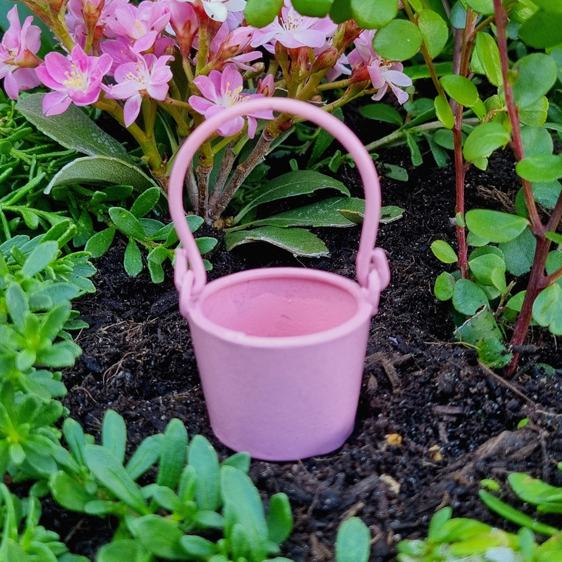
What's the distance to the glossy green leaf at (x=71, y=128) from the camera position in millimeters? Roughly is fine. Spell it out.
three hundred seventeen millimetres
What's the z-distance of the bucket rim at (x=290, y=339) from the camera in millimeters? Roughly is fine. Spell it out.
two hundred nineteen millimetres
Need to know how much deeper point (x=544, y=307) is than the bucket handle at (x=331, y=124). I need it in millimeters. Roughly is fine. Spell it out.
thirty-six millimetres
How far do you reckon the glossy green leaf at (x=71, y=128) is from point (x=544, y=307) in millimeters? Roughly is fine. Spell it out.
one hundred sixty-three millimetres
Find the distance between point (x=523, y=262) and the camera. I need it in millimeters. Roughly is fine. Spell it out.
two hundred eighty-seven millimetres
